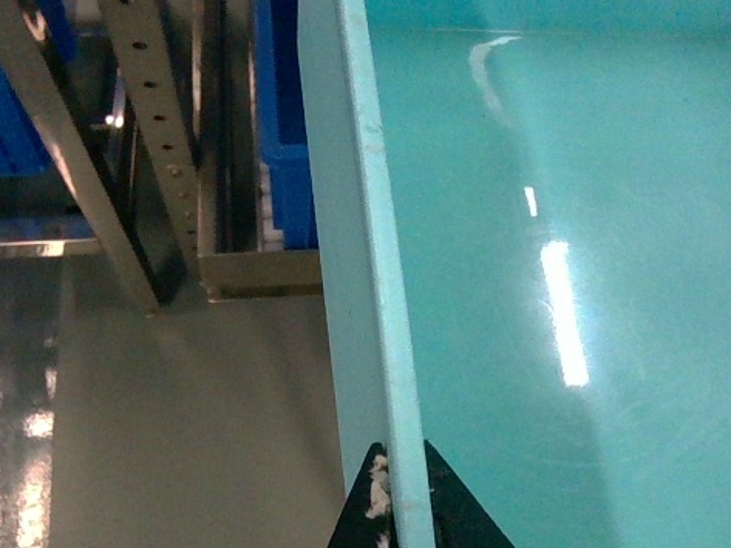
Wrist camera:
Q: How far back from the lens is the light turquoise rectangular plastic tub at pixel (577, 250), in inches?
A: 8.2 in
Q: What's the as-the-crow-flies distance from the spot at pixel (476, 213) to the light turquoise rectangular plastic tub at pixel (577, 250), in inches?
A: 1.4 in
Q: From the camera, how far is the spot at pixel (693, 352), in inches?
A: 8.0 in
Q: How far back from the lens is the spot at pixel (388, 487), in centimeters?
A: 7.8 cm
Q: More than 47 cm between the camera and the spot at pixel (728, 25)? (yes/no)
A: No
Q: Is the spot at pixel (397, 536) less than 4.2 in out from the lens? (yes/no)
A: Yes
